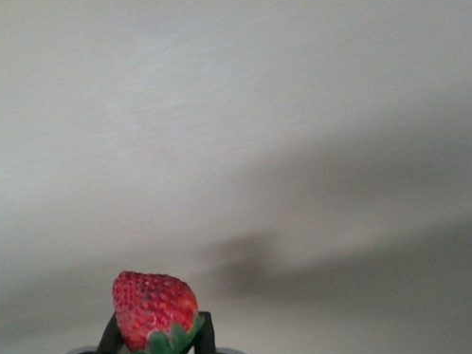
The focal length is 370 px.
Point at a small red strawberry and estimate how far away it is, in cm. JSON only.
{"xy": [159, 321], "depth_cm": 12.6}
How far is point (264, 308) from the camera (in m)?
0.218
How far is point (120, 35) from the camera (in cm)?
21.0
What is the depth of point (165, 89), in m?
0.209
